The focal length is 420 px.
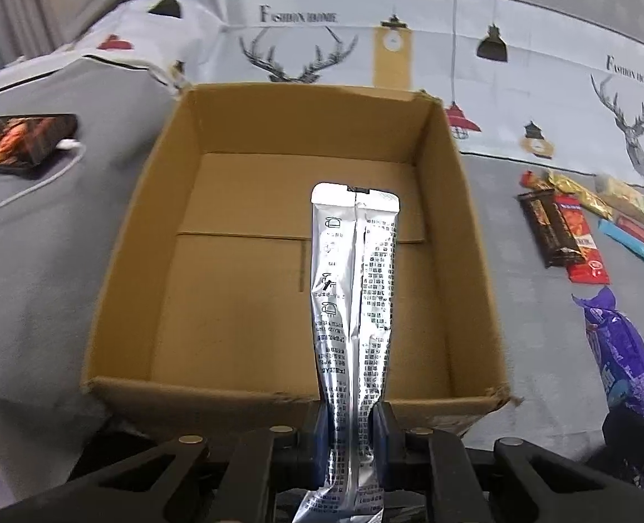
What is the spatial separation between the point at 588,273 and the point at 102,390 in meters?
0.522

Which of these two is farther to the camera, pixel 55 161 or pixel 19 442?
pixel 55 161

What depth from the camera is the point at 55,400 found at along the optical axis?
258 millimetres

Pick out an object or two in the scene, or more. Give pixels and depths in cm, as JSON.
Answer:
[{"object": "phone", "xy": [18, 143], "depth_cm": 31.0}, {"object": "open cardboard box", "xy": [141, 251], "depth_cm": 33.3}, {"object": "long silver sachet", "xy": [355, 296], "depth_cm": 16.2}]

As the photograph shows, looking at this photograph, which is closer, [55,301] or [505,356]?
[505,356]

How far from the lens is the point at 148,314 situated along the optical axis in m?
0.340

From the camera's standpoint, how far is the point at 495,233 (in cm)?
47.9

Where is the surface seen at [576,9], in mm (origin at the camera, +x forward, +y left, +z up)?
(524, -426, 461)

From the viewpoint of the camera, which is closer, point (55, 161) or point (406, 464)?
point (406, 464)

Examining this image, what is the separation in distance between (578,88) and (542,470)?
0.740 meters

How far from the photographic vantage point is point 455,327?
13.29 inches

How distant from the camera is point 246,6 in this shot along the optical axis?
0.554 meters

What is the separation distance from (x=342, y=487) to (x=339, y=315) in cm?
6.6

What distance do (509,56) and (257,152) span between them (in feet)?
1.455

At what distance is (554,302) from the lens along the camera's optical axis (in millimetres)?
420

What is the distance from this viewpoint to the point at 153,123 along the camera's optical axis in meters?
0.433

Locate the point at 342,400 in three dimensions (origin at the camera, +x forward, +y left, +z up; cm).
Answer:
(14.6, -0.7, -5.1)

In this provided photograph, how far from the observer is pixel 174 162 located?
40.2cm
